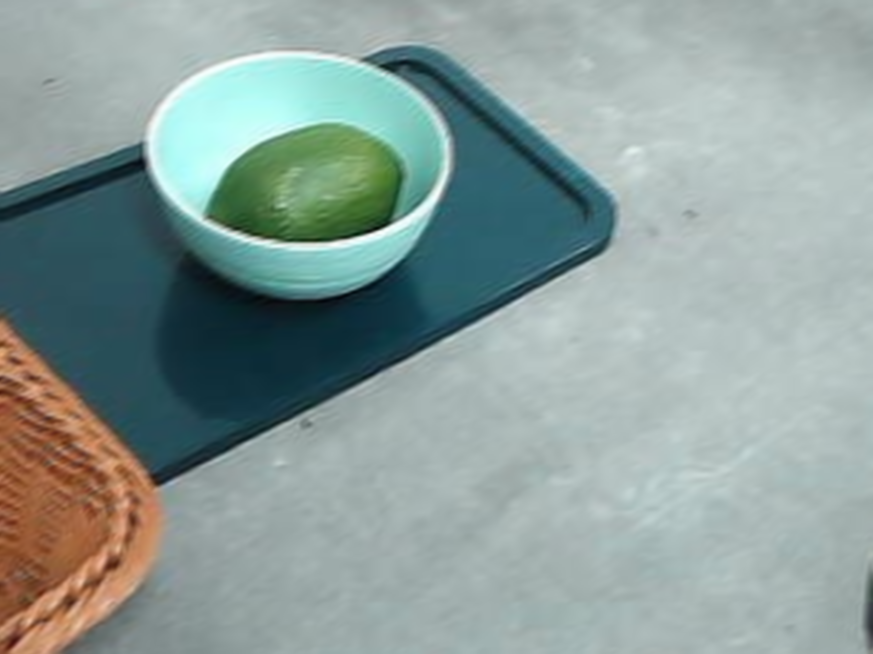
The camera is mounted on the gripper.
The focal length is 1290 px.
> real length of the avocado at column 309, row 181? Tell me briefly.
around 7.3 cm
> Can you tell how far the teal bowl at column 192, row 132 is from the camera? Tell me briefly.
Approximately 52.9 cm.
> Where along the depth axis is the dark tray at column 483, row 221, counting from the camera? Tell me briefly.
It's 57.1 cm away.
